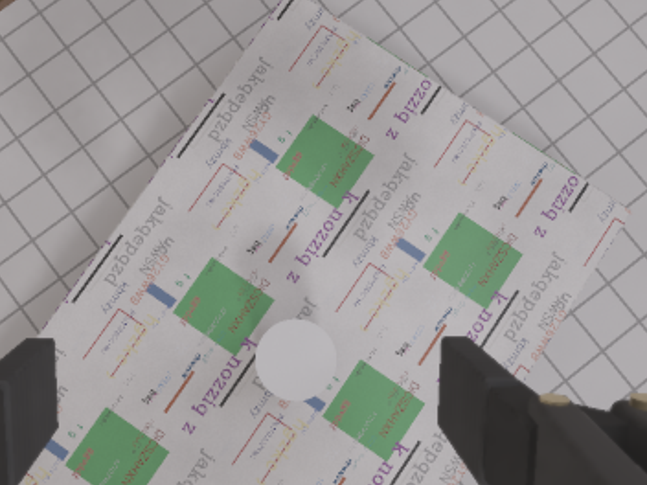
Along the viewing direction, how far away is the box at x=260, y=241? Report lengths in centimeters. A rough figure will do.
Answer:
around 25cm
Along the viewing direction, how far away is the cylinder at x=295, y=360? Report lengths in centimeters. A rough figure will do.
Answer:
around 20cm
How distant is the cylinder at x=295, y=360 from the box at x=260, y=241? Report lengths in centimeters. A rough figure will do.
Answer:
around 7cm
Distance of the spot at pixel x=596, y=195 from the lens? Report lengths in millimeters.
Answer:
around 264mm
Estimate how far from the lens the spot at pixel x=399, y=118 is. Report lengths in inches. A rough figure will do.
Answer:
around 10in
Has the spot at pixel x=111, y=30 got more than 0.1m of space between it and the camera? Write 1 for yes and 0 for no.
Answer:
1
